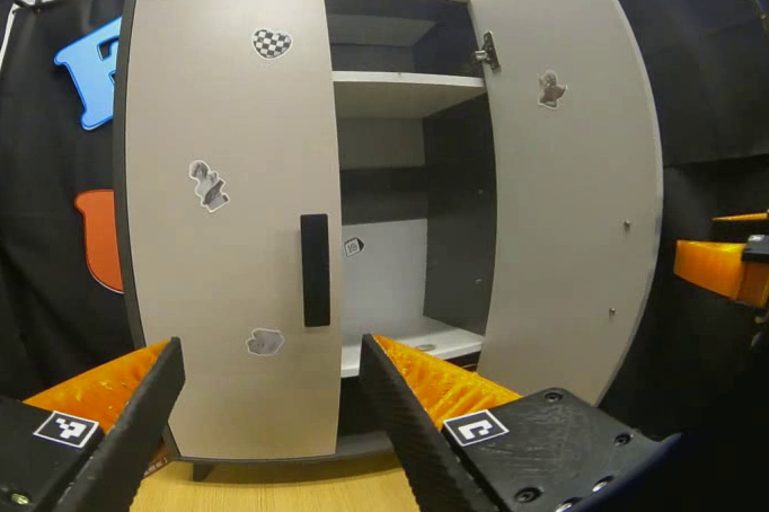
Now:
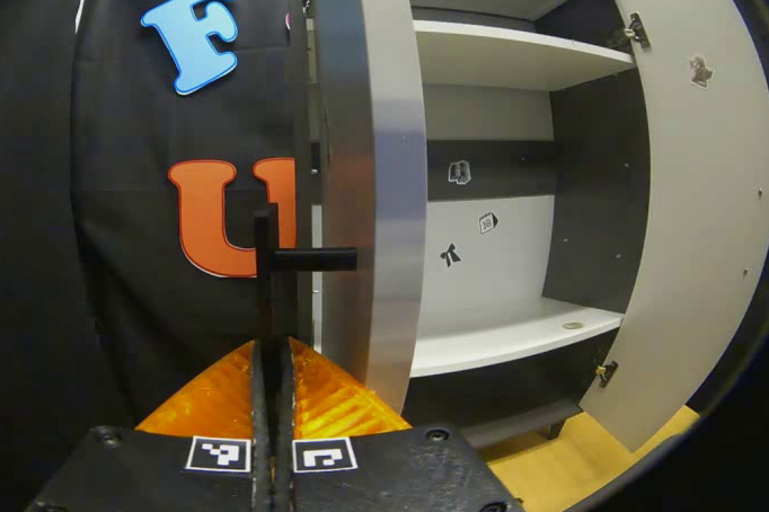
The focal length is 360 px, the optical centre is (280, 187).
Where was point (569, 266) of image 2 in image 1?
[442, 288]
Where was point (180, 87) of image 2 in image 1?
[86, 123]
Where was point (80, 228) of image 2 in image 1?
[4, 249]
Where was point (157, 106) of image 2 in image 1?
[66, 140]
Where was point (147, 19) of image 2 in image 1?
[59, 58]
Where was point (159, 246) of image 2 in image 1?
[70, 266]
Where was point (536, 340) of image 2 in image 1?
hidden
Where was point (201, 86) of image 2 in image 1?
[102, 122]
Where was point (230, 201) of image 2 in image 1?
hidden
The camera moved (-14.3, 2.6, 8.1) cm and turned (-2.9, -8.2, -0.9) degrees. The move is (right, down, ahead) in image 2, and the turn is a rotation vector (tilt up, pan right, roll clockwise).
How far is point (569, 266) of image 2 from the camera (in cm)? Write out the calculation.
Same point in image 1: (442, 288)
Lens distortion: too large to triangulate
Estimated depth ≈ 48.5 cm
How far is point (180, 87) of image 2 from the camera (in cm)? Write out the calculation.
Same point in image 1: (86, 123)
Lens distortion: too large to triangulate
Estimated depth ≈ 79.2 cm
